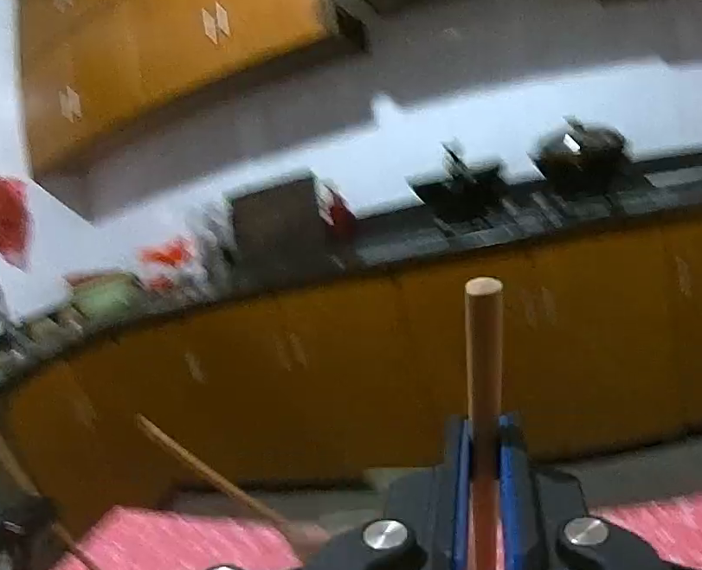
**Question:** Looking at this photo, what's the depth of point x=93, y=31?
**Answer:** The camera is 189 cm from point x=93, y=31.

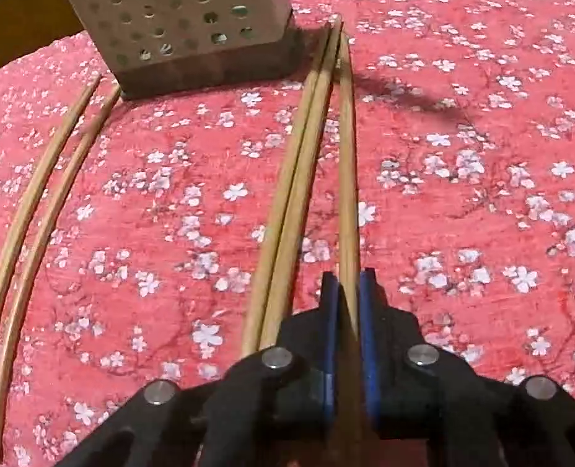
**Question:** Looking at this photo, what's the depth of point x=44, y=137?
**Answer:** The camera is 25 cm from point x=44, y=137.

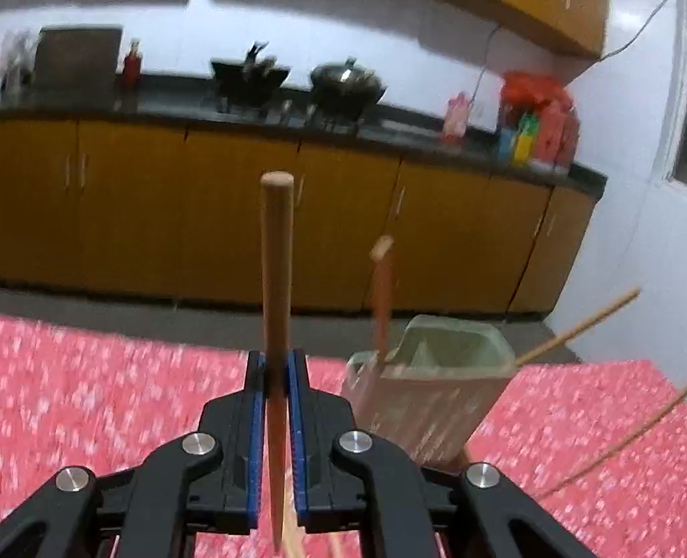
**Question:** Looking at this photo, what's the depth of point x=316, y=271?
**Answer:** The camera is 157 cm from point x=316, y=271.

